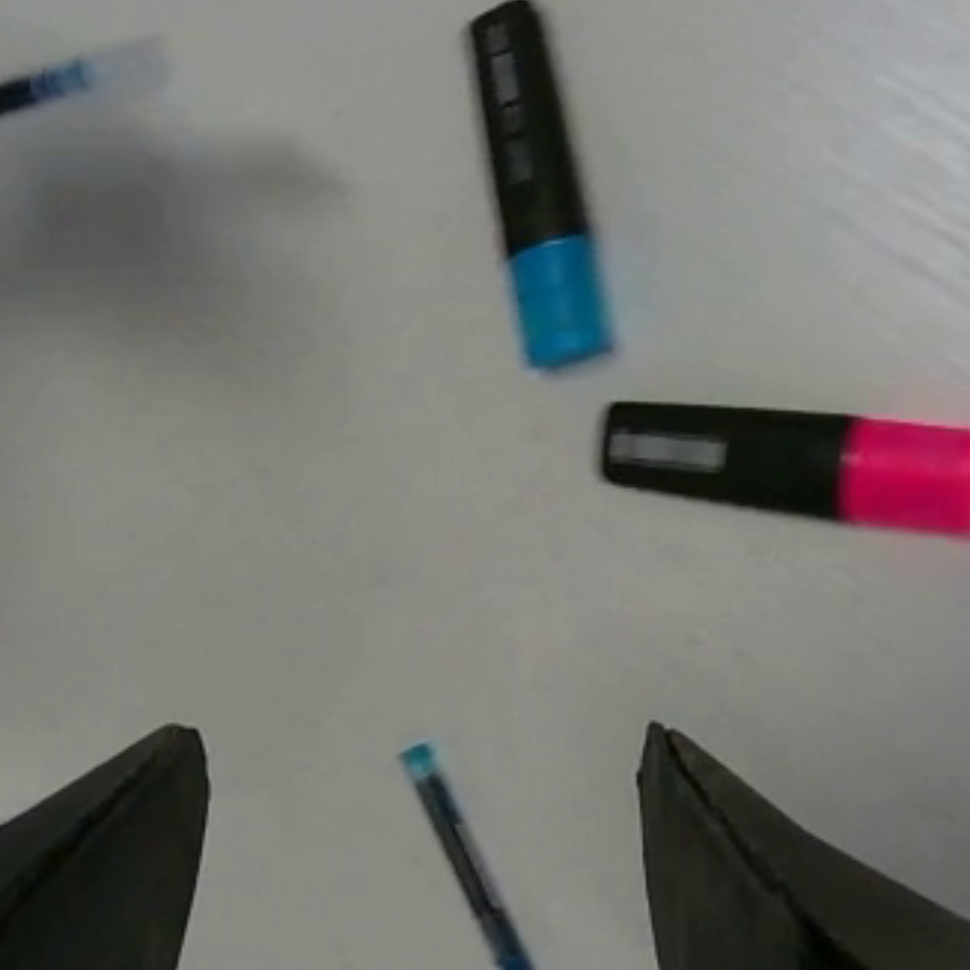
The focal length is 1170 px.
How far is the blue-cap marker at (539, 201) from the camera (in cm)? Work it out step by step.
True size ≈ 10.6 cm
Endpoints: (501, 6), (572, 362)
Size in the image = sqrt((572 - 501)^2 + (362 - 6)^2) = 363 px
Distance = focal length * true size / size in the image = 1170 * 10.6 / 363 = 34.2 cm
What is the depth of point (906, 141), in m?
0.297
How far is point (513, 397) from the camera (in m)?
0.364
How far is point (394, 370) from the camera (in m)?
0.386
